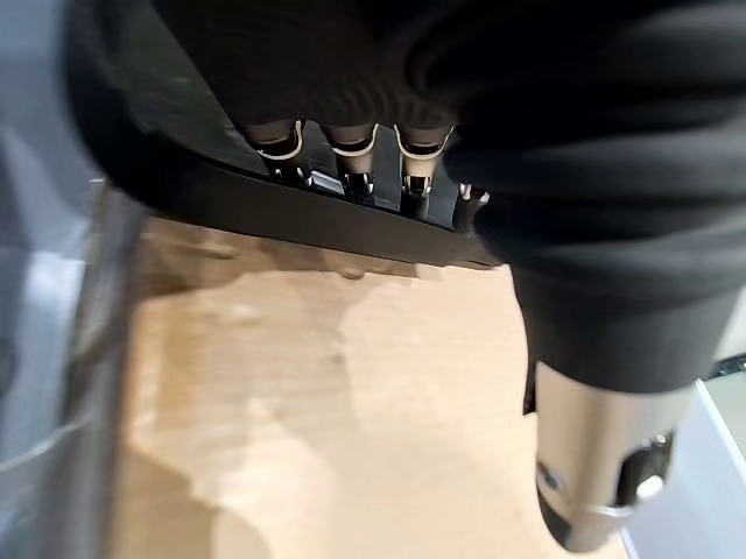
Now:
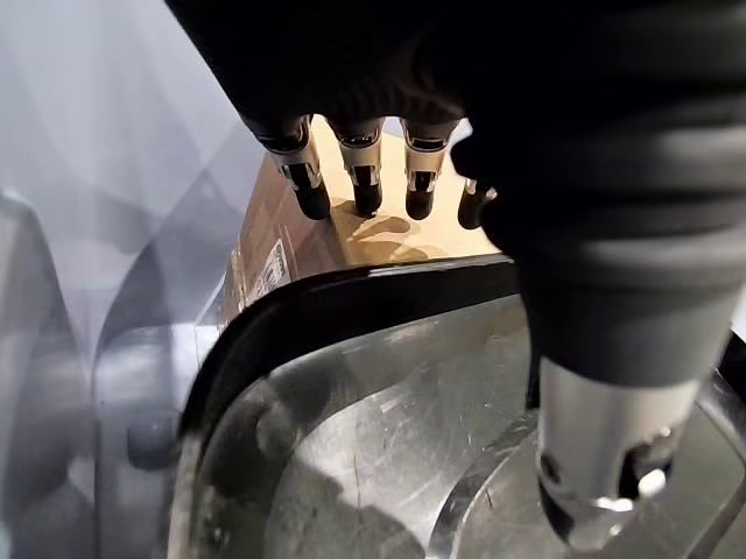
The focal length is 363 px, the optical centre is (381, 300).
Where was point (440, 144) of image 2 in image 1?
on the gripper
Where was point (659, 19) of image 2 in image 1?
on the gripper
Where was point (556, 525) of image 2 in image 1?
on the gripper
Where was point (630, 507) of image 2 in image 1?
on the gripper
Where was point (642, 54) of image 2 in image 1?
on the gripper
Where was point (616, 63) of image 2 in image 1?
on the gripper
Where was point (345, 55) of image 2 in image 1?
on the gripper
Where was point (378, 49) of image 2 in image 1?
on the gripper
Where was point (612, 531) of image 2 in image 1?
on the gripper
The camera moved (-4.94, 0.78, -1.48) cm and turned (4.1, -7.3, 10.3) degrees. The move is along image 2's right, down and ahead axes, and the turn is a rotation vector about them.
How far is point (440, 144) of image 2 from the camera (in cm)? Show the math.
Same point in image 1: it moves with the camera, so can't triangulate
Depth by eye: about 13.8 cm
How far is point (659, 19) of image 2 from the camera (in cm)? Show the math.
Same point in image 1: it moves with the camera, so can't triangulate
Depth by eye: about 4.2 cm
